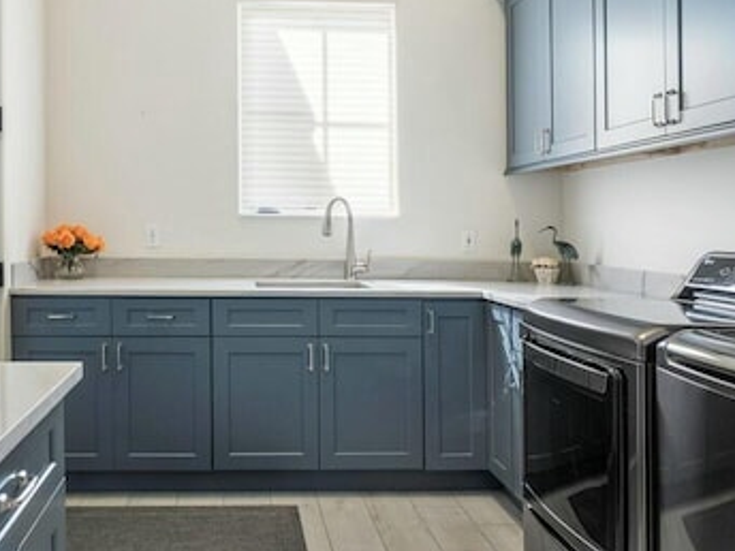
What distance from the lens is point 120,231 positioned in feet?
12.9

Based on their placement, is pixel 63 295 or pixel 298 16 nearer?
pixel 63 295

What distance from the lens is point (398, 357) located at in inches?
139

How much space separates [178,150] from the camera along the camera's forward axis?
3.95m

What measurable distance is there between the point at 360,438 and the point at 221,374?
659mm

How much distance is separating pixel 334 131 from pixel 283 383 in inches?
53.6

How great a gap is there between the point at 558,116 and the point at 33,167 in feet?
7.84

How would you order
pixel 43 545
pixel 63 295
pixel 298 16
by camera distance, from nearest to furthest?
pixel 43 545 < pixel 63 295 < pixel 298 16

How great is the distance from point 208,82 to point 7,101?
3.37 ft

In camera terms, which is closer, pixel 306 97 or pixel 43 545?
pixel 43 545

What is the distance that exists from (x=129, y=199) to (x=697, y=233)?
2.57 m

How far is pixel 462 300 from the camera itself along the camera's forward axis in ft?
11.7

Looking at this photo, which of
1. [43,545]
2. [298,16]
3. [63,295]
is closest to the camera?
[43,545]

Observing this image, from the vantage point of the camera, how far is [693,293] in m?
2.53

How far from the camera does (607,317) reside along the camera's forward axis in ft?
6.98

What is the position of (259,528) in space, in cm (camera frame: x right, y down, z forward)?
(-42, 96, 315)

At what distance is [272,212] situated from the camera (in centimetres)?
405

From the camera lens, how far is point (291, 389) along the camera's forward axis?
3.51 m

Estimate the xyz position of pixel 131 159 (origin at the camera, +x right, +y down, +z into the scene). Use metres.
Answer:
(-1.18, -0.58, 3.92)

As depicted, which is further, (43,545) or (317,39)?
(317,39)

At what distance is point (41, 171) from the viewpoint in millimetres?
3784

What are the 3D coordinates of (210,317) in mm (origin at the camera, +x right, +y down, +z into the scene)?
(-677, 175, 3455)

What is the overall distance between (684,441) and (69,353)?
2.56m
